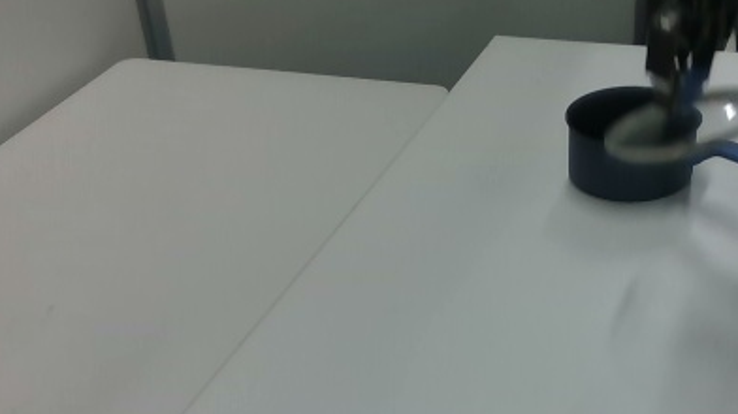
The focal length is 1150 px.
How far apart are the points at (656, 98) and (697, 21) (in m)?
0.089
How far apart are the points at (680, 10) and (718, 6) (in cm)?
4.8
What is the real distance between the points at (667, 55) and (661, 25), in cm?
3.0
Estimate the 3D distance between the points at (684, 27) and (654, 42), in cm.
3.4
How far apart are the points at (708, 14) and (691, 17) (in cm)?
1.8
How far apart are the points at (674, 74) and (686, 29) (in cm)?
4.5
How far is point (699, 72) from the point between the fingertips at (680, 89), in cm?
3.2
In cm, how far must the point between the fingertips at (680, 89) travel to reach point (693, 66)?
3.4
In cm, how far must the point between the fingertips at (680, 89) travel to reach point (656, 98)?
4.3
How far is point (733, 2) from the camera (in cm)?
115.3
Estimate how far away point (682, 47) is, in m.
1.116
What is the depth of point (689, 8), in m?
1.083
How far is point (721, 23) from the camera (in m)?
1.137
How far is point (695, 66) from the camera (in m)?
1.197
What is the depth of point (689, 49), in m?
1.112
